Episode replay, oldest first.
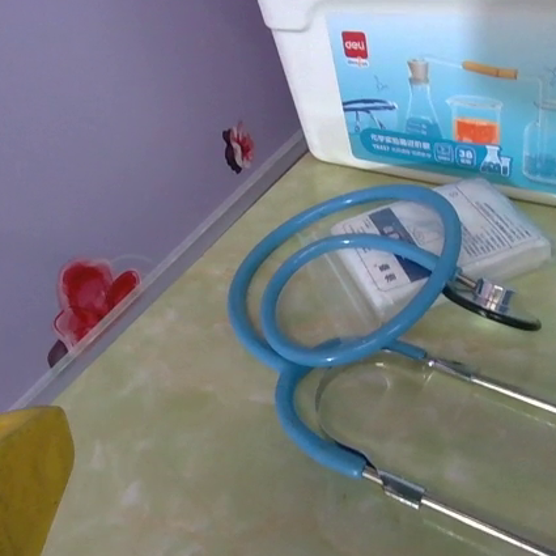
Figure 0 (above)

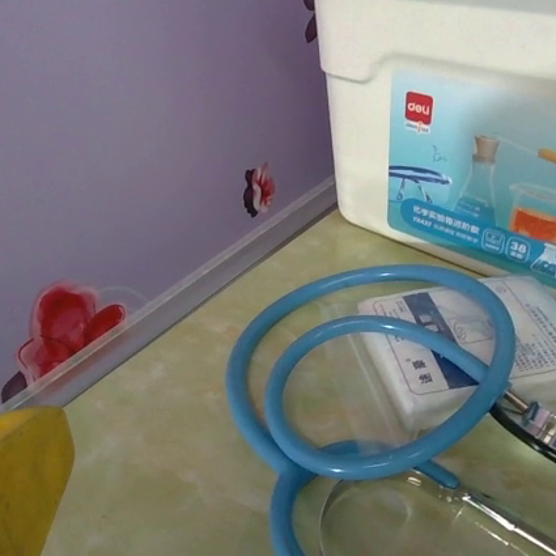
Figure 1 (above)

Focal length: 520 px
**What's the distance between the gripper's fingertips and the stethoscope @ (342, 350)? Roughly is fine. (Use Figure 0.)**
0.13 m

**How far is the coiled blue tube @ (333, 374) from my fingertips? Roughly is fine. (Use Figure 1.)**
0.15 m

